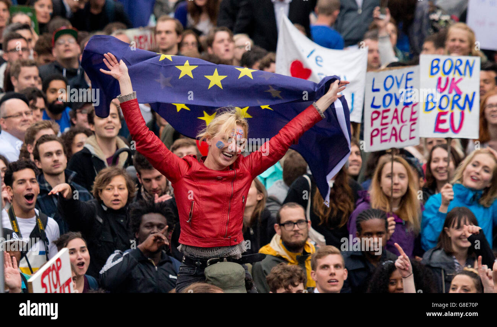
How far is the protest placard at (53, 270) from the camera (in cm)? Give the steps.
Opposite edges: (27, 280), (72, 280)
Real span ≈ 24.2 cm
Span in pixels = 72 − 27 = 45 px
Focal length ≈ 770 px
Distance = focal length × real span ÷ span in pixels = 770 × 24.2 ÷ 45 = 414.1 cm
